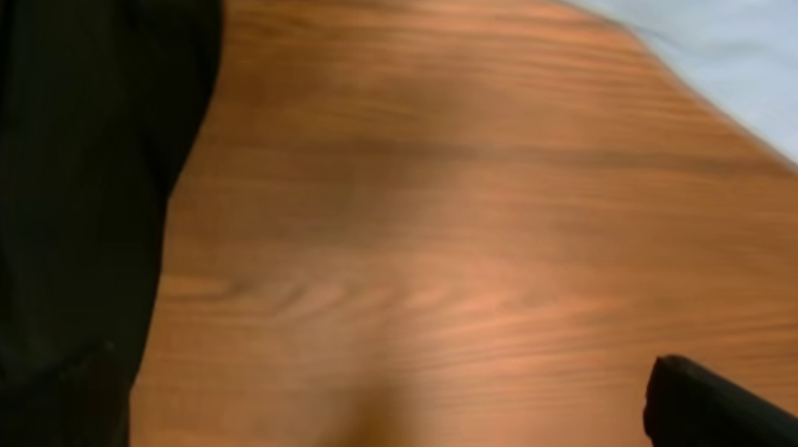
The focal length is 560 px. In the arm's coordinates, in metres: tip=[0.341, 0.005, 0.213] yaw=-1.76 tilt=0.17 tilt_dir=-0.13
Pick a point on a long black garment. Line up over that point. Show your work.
Long black garment: pixel (33, 41)
Where the gripper would land: (390, 128)
Error right in the image: about -0.181 m
Error up in the image: about 0.045 m
Image right, in the arm's axes = (cos(yaw), sin(yaw)) = (cos(-1.76), sin(-1.76)) = (-0.188, -0.982)
Image up, in the arm's axes = (-sin(yaw), cos(yaw)) = (0.982, -0.188)
Move = error right * image right + error up * image up = -0.181 * (-0.188, -0.982) + 0.045 * (0.982, -0.188) = (0.078, 0.169) m
Target = tip + move = (0.341, 0.005) + (0.078, 0.169) = (0.419, 0.174) m
Length of the move = sqrt(0.078^2 + 0.169^2) = 0.186 m
Lined up already (within 0.02 m)? 0.186 >= 0.02, so no
